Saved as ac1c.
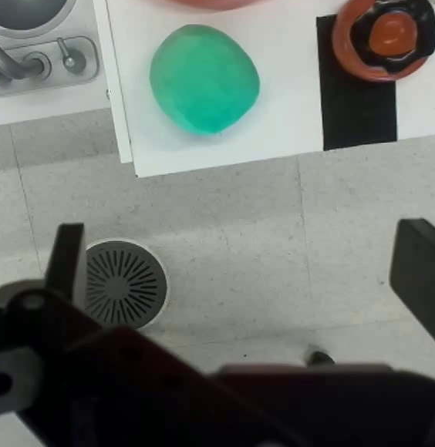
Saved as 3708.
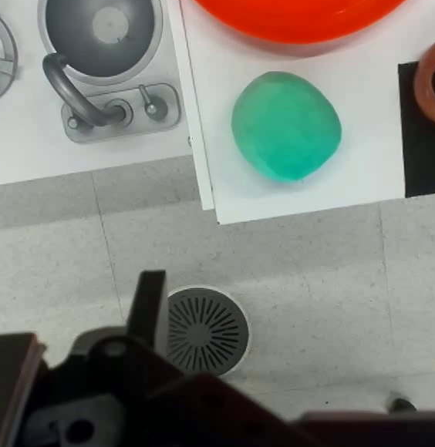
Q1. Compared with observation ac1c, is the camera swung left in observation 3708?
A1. Yes

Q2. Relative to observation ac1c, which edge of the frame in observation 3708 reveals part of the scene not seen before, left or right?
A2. Left

